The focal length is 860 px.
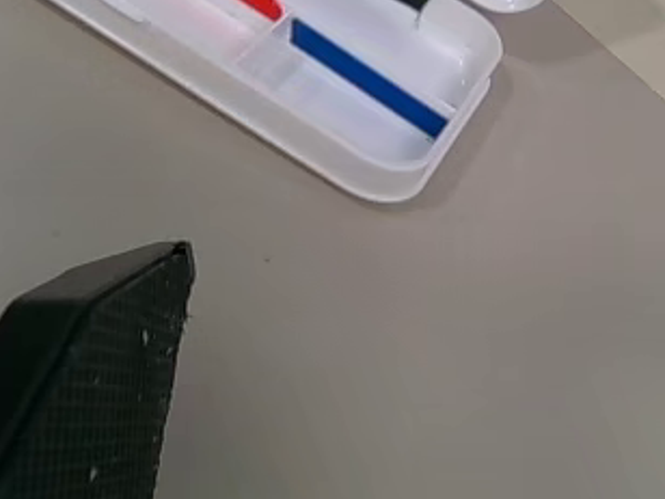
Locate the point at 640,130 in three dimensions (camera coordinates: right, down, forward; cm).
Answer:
(11.5, -4.4, 30.7)

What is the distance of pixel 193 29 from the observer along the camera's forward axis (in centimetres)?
26.1

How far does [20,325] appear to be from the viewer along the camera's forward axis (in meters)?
0.077

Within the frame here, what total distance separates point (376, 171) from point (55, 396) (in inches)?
6.82

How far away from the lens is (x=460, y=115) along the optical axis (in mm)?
266

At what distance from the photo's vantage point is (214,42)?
0.261m

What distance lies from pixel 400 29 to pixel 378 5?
0.012 meters

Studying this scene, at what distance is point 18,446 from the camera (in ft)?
0.211

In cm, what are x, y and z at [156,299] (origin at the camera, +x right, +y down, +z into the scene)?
(-1.9, 0.5, 9.6)

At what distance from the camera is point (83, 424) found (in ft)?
0.242

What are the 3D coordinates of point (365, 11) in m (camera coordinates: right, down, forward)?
(0.012, -0.083, 0.291)

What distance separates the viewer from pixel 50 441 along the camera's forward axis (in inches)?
2.69

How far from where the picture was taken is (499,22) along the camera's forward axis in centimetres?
31.9

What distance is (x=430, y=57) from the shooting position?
28.8 centimetres
